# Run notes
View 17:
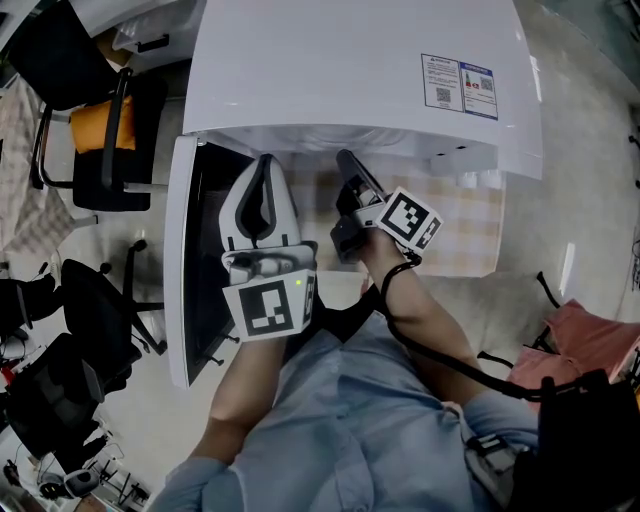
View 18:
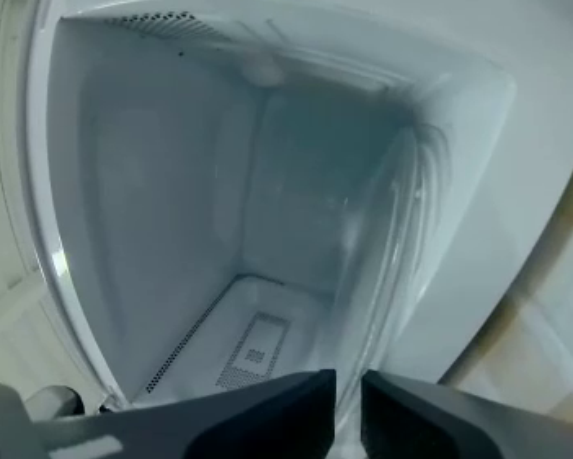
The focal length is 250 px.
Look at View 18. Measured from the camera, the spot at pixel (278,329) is 33.0 cm away.
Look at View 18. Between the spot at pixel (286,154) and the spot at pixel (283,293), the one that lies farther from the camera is the spot at pixel (283,293).
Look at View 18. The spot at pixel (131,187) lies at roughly 17.8 cm from the camera.
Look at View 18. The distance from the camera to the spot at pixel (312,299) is 37.6 cm.
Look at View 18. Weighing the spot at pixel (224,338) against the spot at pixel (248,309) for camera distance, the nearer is the spot at pixel (224,338).
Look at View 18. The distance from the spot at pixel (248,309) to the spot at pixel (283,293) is 6.1 cm.
